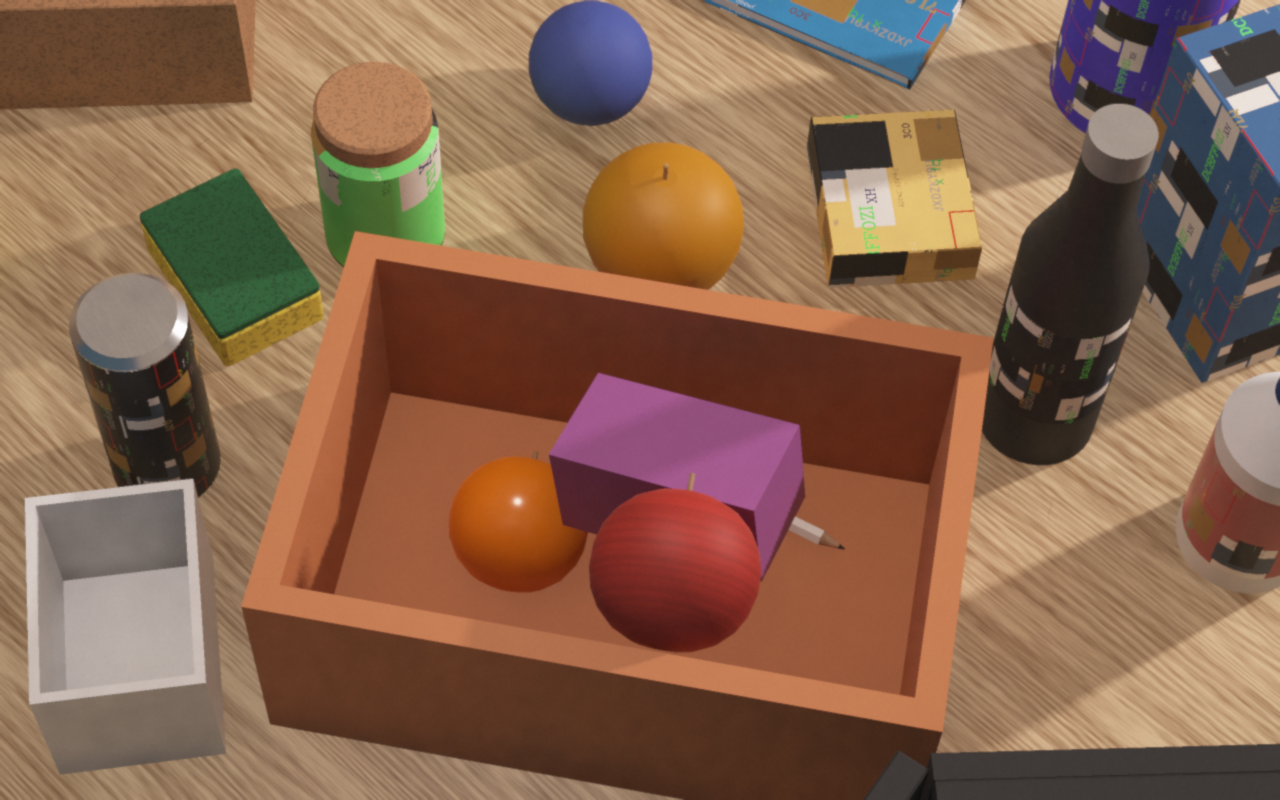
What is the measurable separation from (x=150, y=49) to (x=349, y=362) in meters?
0.274

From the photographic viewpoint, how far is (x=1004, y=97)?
53.35 inches

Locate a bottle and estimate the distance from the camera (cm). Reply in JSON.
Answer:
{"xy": [1072, 298], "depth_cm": 111.1}

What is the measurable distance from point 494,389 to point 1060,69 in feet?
1.189

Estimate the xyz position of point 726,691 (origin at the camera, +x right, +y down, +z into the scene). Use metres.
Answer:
(0.036, 0.122, 1.029)

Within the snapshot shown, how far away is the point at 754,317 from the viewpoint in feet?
3.703

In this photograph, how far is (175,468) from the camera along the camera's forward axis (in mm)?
1171

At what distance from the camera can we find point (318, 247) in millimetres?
1290

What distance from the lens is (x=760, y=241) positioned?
129.9 cm

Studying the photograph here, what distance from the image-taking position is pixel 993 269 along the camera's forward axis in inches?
50.93

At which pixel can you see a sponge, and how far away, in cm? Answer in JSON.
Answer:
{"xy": [232, 266], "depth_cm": 124.3}

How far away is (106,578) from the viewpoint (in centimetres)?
118.0

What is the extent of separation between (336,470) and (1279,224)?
453 mm

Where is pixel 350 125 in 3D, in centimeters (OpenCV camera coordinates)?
(-14.0, -13.3, 119.3)

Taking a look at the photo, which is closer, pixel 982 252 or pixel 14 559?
pixel 14 559

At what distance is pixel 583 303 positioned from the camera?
1140mm

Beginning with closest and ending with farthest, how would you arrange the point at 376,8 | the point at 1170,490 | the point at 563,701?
1. the point at 563,701
2. the point at 1170,490
3. the point at 376,8

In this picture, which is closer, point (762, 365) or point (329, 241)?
point (762, 365)

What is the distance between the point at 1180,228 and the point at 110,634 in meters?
0.559
